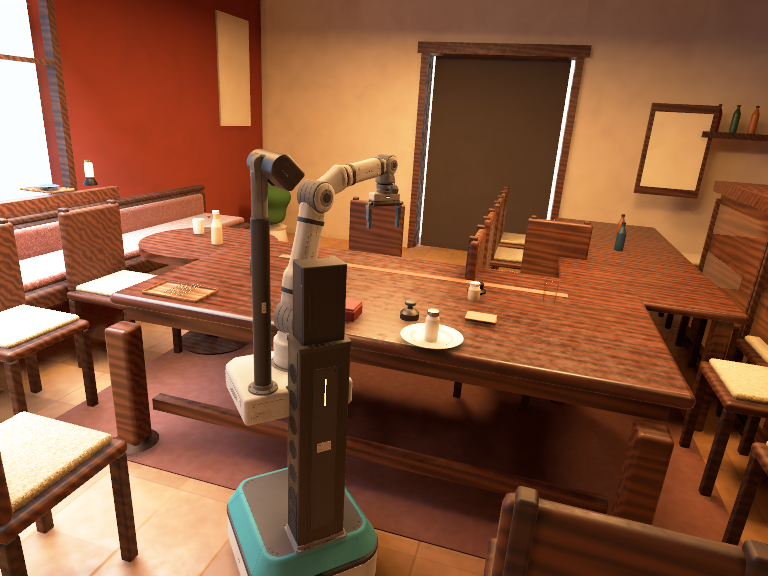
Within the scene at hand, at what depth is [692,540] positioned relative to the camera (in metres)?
0.850

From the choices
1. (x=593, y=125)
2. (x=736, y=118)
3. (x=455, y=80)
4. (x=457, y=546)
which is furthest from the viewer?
(x=455, y=80)

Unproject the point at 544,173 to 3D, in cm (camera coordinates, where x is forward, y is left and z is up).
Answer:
(623.9, -193.9, 138.3)

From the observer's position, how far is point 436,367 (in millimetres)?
2075

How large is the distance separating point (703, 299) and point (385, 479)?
2.051 metres

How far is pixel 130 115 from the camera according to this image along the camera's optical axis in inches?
183.94

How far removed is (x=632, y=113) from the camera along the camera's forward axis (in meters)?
5.601

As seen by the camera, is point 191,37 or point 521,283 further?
point 191,37

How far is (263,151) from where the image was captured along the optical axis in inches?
54.61

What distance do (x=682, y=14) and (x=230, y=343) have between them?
5412mm

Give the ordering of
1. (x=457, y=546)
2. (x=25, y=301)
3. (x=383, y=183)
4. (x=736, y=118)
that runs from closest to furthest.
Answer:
(x=383, y=183), (x=457, y=546), (x=25, y=301), (x=736, y=118)

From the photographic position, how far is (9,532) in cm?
139.7

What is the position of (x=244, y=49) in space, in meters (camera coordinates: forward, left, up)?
(6.191, 1.672, 2.859)

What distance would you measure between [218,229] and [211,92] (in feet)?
10.211

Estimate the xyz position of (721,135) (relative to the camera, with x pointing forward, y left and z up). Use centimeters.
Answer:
(506.2, -330.8, 149.5)

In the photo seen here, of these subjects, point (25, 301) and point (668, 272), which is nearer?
point (25, 301)

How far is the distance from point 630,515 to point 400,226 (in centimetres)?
258.1

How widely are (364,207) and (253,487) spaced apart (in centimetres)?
249.6

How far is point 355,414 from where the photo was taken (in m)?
2.930

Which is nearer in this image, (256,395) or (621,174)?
(256,395)

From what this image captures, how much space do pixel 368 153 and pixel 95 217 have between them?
395.5 cm

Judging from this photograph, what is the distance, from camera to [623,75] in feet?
18.120

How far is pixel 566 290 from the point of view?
2873 mm
